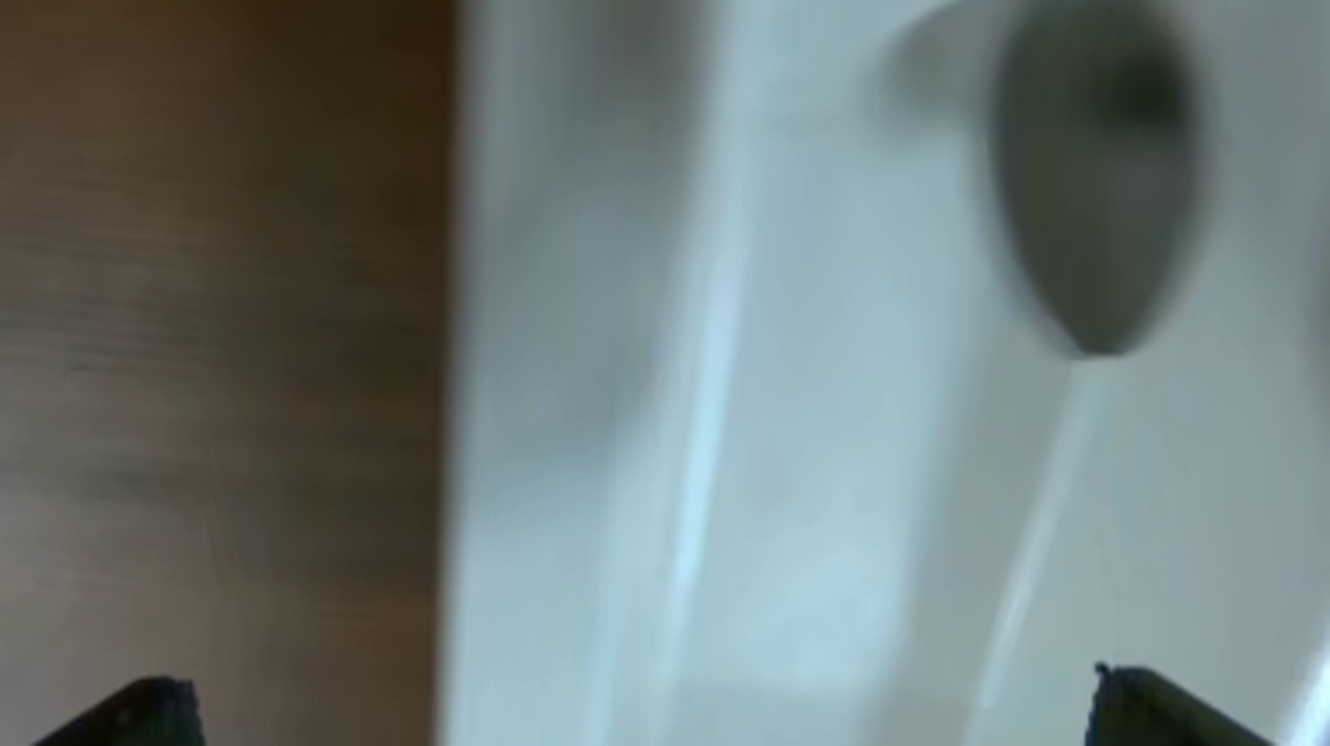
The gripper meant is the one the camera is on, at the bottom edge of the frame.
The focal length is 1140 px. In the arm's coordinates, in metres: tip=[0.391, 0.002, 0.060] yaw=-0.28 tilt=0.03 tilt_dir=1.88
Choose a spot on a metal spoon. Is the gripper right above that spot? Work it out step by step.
Metal spoon: pixel (1097, 134)
Where the gripper would land: (647, 582)
Error right in the image ≈ 0.051 m
Error up in the image ≈ 0.036 m
Image right, in the arm's axes = (cos(yaw), sin(yaw)) = (cos(-0.28), sin(-0.28)) = (0.961, -0.276)
Image up, in the arm's axes = (-sin(yaw), cos(yaw)) = (0.276, 0.961)
Move = error right * image right + error up * image up = 0.051 * (0.961, -0.276) + 0.036 * (0.276, 0.961) = (0.059, 0.021) m
Target = tip + move = (0.391, 0.002) + (0.059, 0.021) = (0.450, 0.023) m
Distance to move = sqrt(0.059^2 + 0.021^2) = 0.063 m
Lined up (within 0.02 m)? 0.063 >= 0.02, so no
